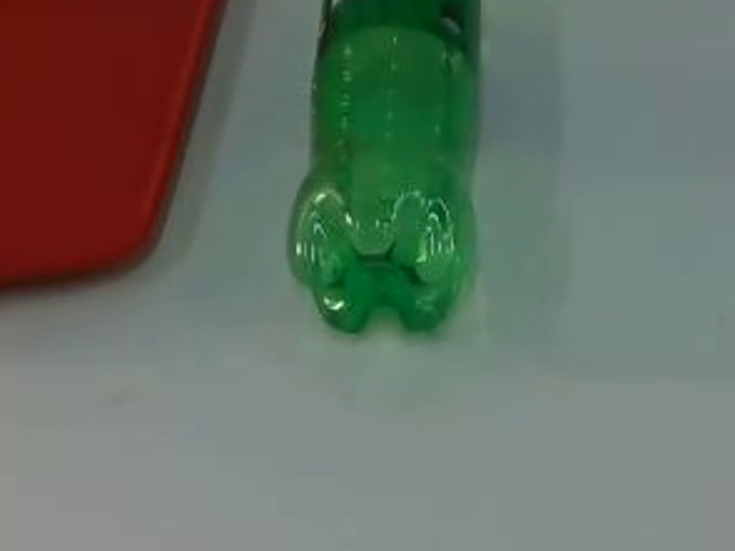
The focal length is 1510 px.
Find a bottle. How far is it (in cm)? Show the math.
Position in the image: (384, 228)
Endpoints: (314, 85), (475, 89)
Size in pixels = √((475 - 314)² + (89 - 85)²) = 161 px
Real size ≈ 5.6 cm
Depth = focal length × real size / size in pixels = 1510 × 5.6 / 161 = 52.5 cm
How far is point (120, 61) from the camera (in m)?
0.608
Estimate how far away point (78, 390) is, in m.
0.504
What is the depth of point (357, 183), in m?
0.488
